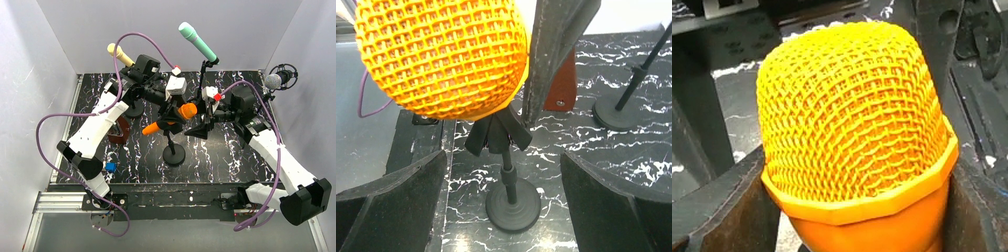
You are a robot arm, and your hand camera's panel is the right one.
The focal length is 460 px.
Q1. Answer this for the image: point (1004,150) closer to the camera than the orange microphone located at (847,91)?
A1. nope

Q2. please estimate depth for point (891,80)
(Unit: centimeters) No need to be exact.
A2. 10 cm

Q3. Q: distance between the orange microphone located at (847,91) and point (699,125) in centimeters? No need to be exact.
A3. 10 cm

